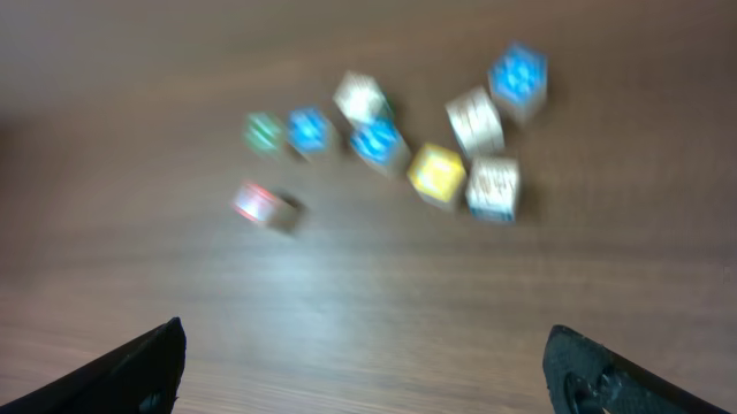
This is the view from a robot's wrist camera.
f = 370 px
Lateral shift needed to align the end effector with the cream cube near column 492, row 191? Round it.
The arm's lateral step to align the jaws with the cream cube near column 492, row 191 is 3 in to the right.
How far in front of the tool tip does the cream cube near column 492, row 191 sit along the approach axis, ignoring sideways offset? Round it.
Projected onto the approach axis, the distance from the fingertips to the cream cube near column 492, row 191 comes to 7 in.
